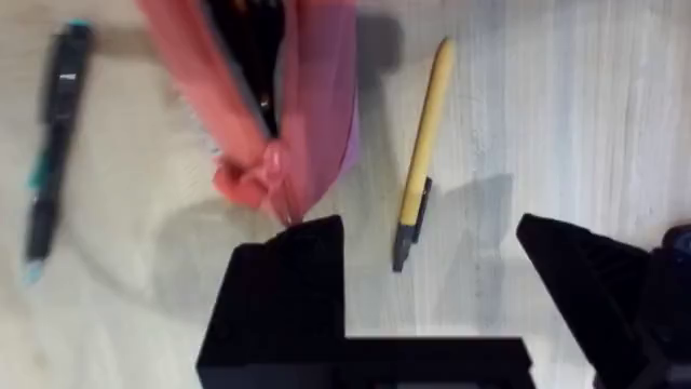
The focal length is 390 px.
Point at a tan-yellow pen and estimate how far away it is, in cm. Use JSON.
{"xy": [418, 184], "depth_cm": 24.8}
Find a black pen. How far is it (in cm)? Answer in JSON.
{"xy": [72, 43], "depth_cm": 19.9}
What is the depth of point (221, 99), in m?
0.165
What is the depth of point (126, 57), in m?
0.212
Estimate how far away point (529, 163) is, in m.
0.265
